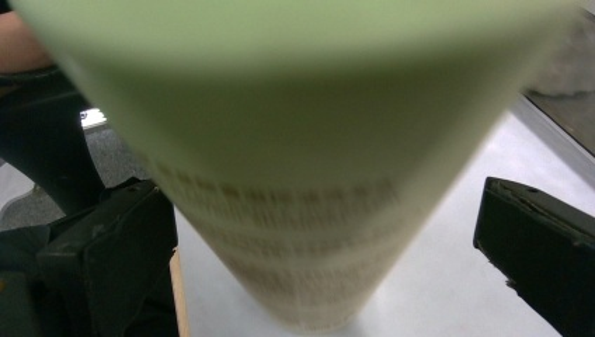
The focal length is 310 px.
pixel [524, 176] distance from lens = 222 millimetres.
pixel [190, 274] distance from lens = 198 millimetres.
pixel [416, 240] distance from lens = 200 millimetres.
pixel [20, 236] distance from lens = 278 millimetres.
pixel [468, 294] distance from lens = 180 millimetres.
pixel [345, 322] distance from lens = 176 millimetres.
pixel [197, 238] observed depth = 212 millimetres.
pixel [190, 274] to pixel [197, 238] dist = 25 millimetres.
